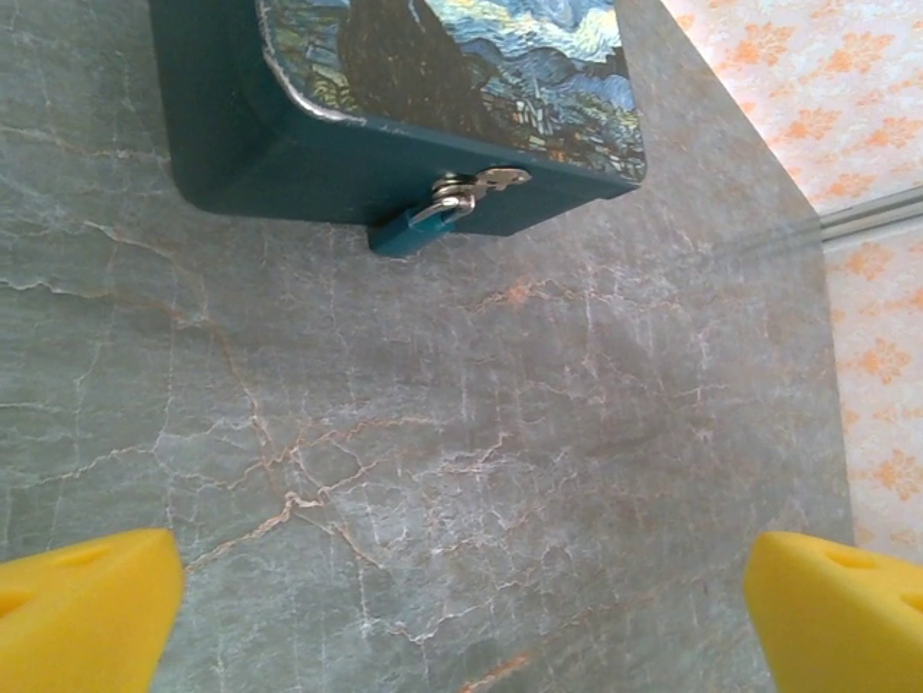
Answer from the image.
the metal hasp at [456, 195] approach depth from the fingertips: 13.3 centimeters.
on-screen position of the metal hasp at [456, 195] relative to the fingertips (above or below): Above.
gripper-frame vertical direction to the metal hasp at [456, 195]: Up.
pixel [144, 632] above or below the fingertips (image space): Below.
